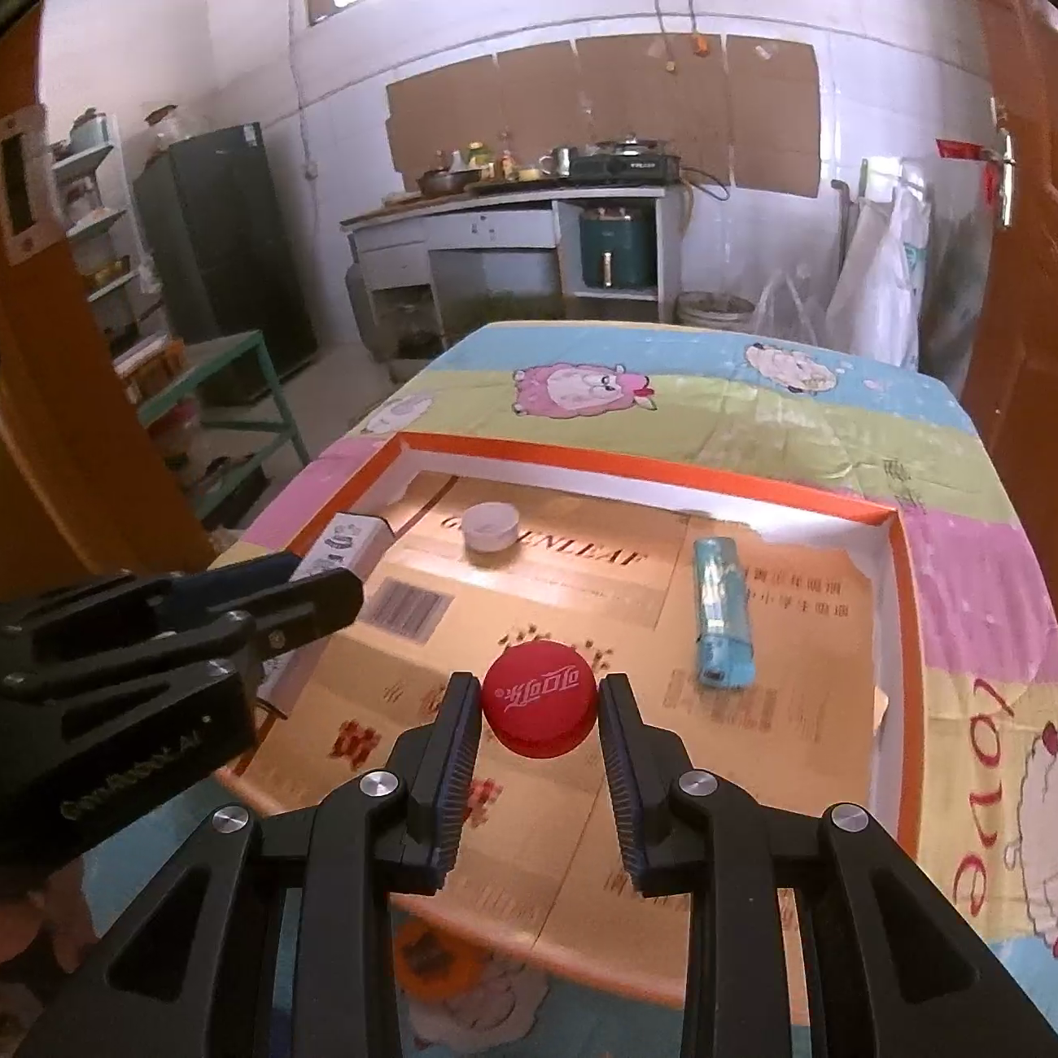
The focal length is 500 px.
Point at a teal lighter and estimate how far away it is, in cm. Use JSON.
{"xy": [726, 662], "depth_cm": 18.2}
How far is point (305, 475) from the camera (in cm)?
34.8
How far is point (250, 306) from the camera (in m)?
1.989
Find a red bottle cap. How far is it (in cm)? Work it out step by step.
Pixel: (536, 696)
Endpoints: (538, 640), (538, 757)
Apparent span = 757 - 640 = 117 px
Physical span ≈ 3.0 cm
Distance = focal length · physical span / apparent span = 500 · 3.0 / 117 = 12.8 cm
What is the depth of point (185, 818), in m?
0.166
